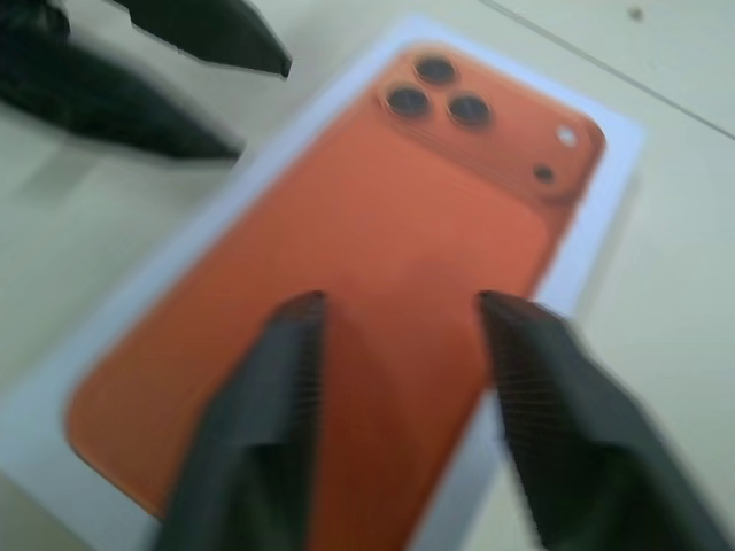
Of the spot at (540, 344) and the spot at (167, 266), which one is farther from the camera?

The spot at (167, 266)

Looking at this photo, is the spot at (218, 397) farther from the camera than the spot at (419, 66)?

No

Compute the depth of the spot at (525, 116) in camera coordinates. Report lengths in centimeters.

14.9 cm

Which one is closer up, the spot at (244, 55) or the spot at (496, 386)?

The spot at (496, 386)

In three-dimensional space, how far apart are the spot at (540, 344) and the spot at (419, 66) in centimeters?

11.9 cm

